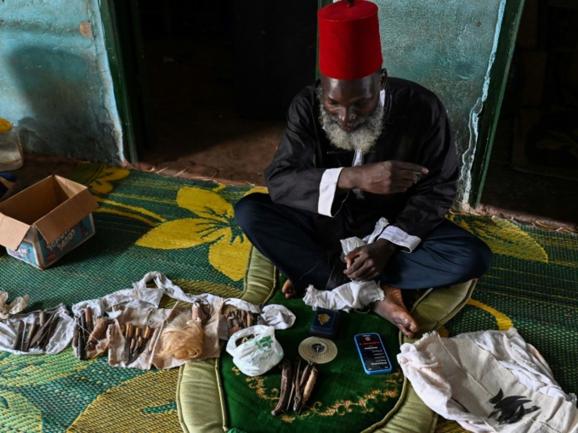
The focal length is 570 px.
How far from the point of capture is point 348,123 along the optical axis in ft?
6.95

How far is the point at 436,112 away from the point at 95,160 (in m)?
2.15

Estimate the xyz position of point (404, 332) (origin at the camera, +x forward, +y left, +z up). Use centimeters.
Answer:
(217, -44, -44)

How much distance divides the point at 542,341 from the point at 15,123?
314 centimetres

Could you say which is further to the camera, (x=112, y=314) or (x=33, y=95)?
(x=33, y=95)

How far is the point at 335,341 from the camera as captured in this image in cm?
218

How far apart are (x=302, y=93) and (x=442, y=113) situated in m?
0.57

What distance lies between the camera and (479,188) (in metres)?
2.93

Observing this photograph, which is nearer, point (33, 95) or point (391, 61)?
point (391, 61)

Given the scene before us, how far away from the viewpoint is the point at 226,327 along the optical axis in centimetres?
221

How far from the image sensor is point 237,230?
2.86m

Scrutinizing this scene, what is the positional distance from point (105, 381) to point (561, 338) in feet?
5.70

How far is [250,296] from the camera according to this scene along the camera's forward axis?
7.86ft

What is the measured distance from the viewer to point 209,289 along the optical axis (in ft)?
8.11

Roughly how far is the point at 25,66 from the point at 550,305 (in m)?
3.01

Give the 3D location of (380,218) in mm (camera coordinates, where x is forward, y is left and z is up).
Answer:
(2391, -384, -9)

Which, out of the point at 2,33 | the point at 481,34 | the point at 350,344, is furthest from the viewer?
the point at 2,33

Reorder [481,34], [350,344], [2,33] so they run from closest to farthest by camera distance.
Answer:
[350,344] → [481,34] → [2,33]

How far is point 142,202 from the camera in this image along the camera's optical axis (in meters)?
3.09

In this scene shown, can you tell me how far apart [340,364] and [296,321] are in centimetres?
28

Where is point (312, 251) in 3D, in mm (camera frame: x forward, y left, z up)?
(2344, -98, -143)

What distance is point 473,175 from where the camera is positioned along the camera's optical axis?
2914 millimetres

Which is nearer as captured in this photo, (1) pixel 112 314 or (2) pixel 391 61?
(1) pixel 112 314
